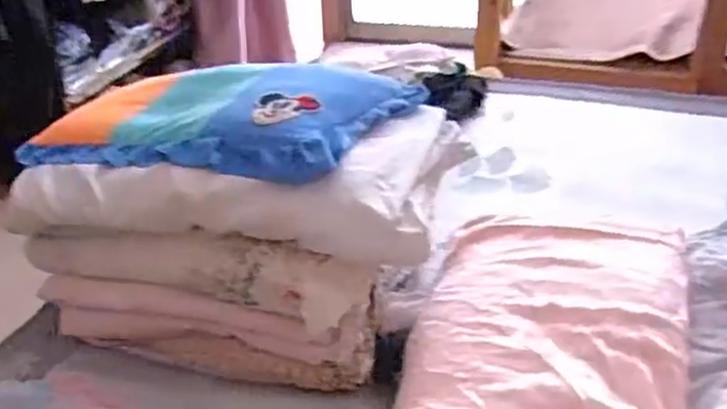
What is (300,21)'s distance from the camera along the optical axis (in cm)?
275.5

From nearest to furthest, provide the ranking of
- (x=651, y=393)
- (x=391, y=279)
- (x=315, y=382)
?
(x=651, y=393)
(x=315, y=382)
(x=391, y=279)

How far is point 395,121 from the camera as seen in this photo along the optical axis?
35.36 inches

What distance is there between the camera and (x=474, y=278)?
0.893 metres

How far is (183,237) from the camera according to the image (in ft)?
2.758

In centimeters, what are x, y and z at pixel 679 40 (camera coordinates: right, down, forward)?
(69.5, -36.3, 173.2)

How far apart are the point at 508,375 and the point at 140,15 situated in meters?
1.993

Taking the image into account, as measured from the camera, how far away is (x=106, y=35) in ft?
7.227

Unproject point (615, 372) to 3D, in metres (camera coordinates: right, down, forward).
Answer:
(0.260, 0.179, 0.775)

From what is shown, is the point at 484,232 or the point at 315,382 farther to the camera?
the point at 484,232

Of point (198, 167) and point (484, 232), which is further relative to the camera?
point (484, 232)

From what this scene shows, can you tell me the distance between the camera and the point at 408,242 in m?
0.744

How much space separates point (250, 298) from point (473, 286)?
0.274 m

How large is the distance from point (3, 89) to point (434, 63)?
4.141 ft

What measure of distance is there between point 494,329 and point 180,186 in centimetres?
39.3

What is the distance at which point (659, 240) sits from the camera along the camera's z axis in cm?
92.8

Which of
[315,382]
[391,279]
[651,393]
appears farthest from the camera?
[391,279]

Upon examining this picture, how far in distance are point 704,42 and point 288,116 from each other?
116.4 cm

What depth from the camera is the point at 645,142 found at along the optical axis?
55.43 inches

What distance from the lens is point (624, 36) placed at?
6.135ft

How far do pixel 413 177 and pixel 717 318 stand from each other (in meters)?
0.404

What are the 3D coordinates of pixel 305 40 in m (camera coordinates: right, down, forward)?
(-0.240, -0.637, 2.789)

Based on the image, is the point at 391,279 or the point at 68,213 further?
the point at 391,279
